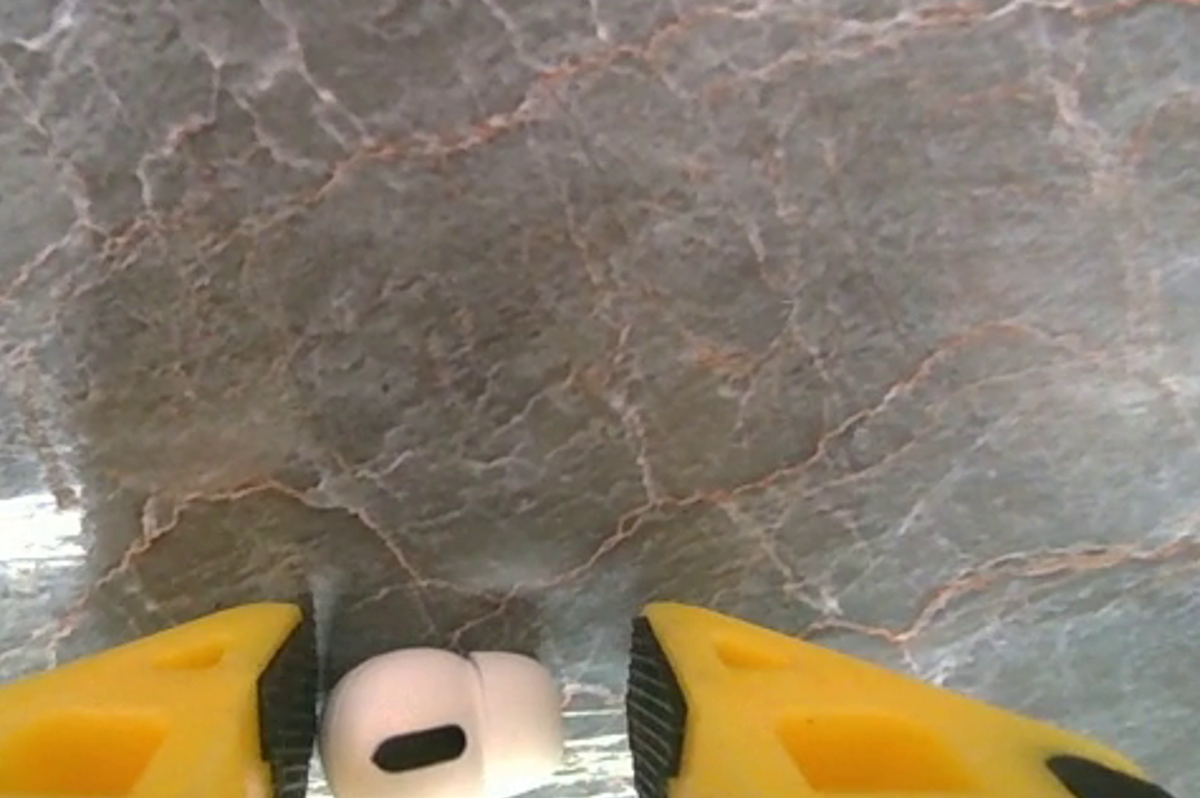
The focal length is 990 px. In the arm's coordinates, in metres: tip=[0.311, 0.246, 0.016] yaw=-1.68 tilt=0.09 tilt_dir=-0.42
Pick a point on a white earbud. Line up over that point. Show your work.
White earbud: at (435, 733)
Going straight down, the gripper lands at: (473, 648)
Offset right in the picture: about -0.003 m
Offset up in the picture: about -0.001 m
Picture right, in the arm's axes = (cos(yaw), sin(yaw)) = (cos(-1.68), sin(-1.68)) = (-0.109, -0.994)
Picture up, in the arm's axes = (-sin(yaw), cos(yaw)) = (0.994, -0.109)
Move = offset right * picture right + offset up * picture up = -0.003 * (-0.109, -0.994) + (-0.001) * (0.994, -0.109) = (-0.001, 0.003) m
Goal = tip + move = (0.311, 0.246) + (-0.001, 0.003) = (0.310, 0.249) m
Distance to move = sqrt((-0.001)^2 + 0.003^2) = 0.003 m
Lined up before the move (within 0.02 m)? 0.003 < 0.02, so yes
